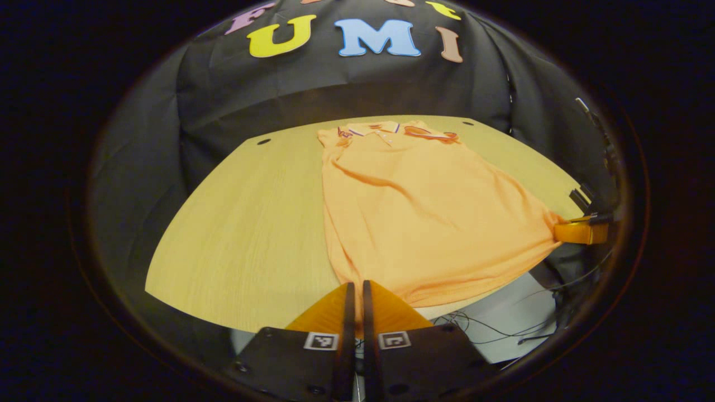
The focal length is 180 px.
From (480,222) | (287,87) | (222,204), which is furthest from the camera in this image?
(287,87)

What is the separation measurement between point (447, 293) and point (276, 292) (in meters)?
0.161

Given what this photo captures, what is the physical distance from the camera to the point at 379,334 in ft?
0.208

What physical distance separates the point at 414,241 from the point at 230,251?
230mm

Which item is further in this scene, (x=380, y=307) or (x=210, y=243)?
(x=210, y=243)

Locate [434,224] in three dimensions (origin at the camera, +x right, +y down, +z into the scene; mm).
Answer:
(89, 25, 190)

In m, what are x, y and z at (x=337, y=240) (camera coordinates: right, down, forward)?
(-0.021, 0.043, 0.186)

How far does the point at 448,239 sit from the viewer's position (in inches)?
6.70

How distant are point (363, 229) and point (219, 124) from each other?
95.9cm

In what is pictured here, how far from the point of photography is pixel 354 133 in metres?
0.485

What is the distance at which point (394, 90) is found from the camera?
61.3 cm

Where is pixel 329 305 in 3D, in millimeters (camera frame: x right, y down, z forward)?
(-18, 74, 99)

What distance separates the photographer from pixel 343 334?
0.218 ft

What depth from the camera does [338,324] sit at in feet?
0.253

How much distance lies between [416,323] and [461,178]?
0.266 meters

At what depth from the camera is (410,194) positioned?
23.4cm

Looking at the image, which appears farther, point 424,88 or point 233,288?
point 424,88

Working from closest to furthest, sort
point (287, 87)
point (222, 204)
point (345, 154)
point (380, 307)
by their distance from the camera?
point (380, 307) < point (222, 204) < point (345, 154) < point (287, 87)

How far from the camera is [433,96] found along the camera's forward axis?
2.088ft

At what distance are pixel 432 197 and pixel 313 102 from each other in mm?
700

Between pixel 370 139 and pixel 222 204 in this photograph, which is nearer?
pixel 222 204

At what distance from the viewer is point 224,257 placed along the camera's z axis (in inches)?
7.05

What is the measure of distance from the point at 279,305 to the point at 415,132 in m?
0.518
